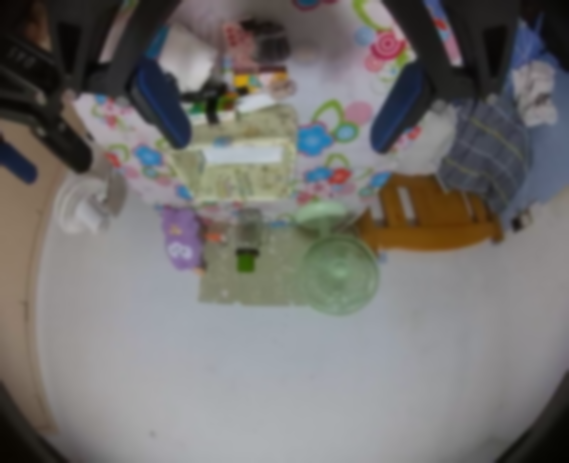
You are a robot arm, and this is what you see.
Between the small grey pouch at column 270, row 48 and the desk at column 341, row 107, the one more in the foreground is the small grey pouch.
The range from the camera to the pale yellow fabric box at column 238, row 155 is 0.433m.
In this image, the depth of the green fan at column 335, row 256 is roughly 0.528m.
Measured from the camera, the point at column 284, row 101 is 0.328m away.
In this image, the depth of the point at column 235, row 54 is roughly 0.236m.
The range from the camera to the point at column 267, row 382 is 0.564m.
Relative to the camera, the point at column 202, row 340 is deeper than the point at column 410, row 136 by 0.236m.
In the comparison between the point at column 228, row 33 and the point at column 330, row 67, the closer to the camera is the point at column 228, row 33.
